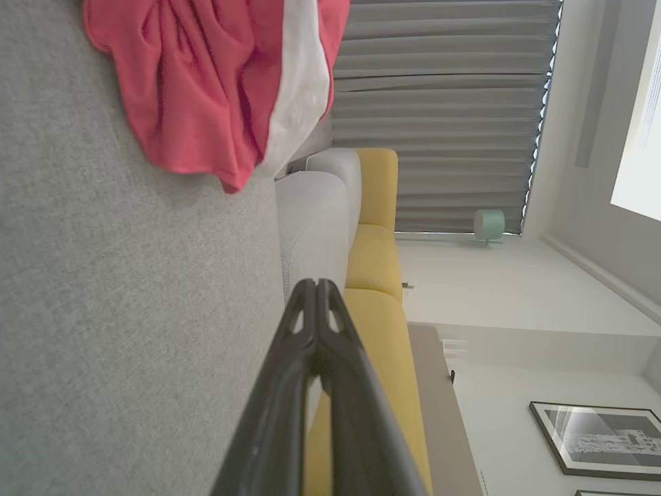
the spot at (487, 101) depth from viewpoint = 3.33 m
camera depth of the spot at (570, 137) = 3.26 m
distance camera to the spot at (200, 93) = 0.15 m
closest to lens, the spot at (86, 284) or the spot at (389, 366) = The spot at (86, 284)
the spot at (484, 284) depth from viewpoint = 2.55 m
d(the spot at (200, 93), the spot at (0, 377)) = 0.13 m
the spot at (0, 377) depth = 0.10 m
